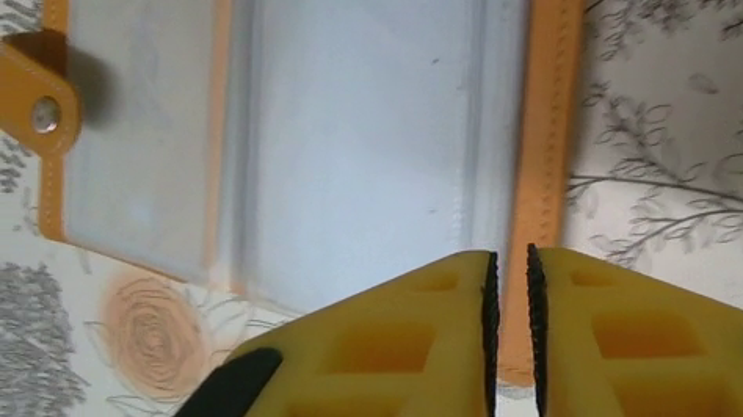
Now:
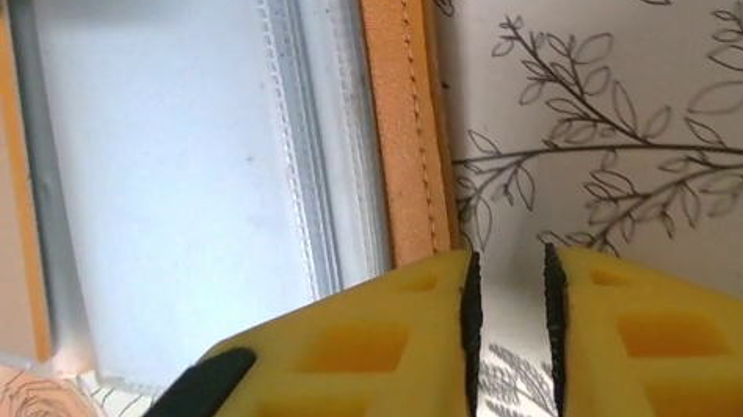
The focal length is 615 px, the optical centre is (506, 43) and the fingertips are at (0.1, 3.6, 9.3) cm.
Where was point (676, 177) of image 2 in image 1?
[700, 212]
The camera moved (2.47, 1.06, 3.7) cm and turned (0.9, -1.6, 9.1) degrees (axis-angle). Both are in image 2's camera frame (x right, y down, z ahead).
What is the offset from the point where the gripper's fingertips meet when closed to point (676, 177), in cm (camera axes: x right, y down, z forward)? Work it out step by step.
Same point in image 1: (700, 212)
Lens distortion: small
Without the rotation = (700, 212) rotated by (-0.9, 1.6, -9.1) degrees = (745, 189)
Shift in x = 745 - 676 = 69 px
Pixels from centre = 745 - 506 = 239 px
Depth = (focal length * move right - pixels from centre * move ahead) / shift = (615 * 2.47 - 239 * 3.7) / 69 = (1519.05 - 884.3) / 69 = 634.75 / 69 = 9.2 cm
Right of the camera = (x - centre x) * depth / focal length = (676 - 506) * 9.2 / 615 = 2.5 cm
Down from the camera = (y - centre y) * depth / focal length = (177 - 43) * 9.2 / 615 = 2.0 cm
From the fingertips = (right, down, depth) - fingertips = (2.5, 2.0, 9.2) - (0.1, 3.6, 9.3) = (2.4, -1.6, -0.1) cm
Would closing now pinch that exact spot? maybe
